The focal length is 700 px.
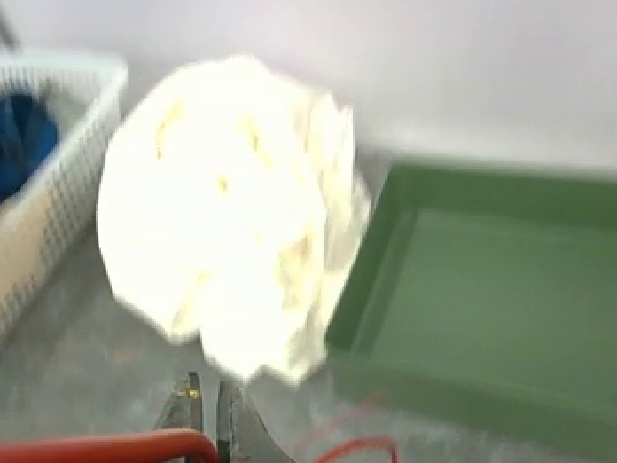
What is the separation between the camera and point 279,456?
0.327 ft

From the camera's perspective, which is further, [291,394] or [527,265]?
[527,265]

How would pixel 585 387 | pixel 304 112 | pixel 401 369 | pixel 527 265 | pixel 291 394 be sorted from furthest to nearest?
pixel 304 112 > pixel 527 265 > pixel 291 394 > pixel 585 387 > pixel 401 369

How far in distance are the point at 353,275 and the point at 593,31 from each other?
241 millimetres

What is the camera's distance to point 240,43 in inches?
25.78

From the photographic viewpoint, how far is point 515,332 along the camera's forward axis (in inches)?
19.30

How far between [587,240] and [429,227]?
0.371 feet

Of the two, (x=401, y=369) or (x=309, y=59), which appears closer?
(x=401, y=369)

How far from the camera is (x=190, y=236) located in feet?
1.685

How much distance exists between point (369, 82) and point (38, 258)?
12.78 inches

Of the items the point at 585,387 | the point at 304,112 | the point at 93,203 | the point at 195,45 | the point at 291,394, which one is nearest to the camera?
the point at 585,387

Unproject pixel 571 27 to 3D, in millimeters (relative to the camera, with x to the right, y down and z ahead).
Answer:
(183, -142, 529)

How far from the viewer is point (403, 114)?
644 mm

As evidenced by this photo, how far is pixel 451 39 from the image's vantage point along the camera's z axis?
0.572 meters

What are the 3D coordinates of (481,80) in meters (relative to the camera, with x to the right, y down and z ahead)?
(0.136, -0.119, 0.589)

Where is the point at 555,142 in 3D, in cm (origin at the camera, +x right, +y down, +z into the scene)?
(20.0, -7.0, 60.3)

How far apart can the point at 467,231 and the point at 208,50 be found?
302 mm

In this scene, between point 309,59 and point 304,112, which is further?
point 309,59

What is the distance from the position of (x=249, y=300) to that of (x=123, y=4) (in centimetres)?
35.3

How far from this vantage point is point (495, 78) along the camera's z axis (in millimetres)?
583

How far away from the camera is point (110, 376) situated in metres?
0.519

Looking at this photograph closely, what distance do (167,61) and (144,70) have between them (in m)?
0.036

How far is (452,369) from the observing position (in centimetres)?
47.8
